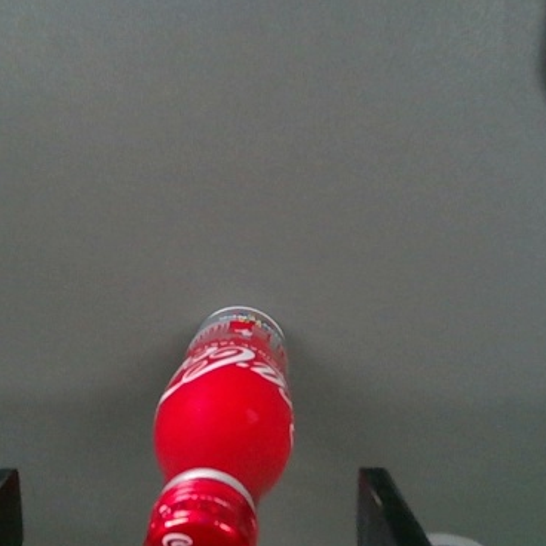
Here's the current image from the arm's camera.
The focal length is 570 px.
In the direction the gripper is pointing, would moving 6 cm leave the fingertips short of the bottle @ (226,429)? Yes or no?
no
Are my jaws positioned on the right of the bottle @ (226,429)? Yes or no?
no
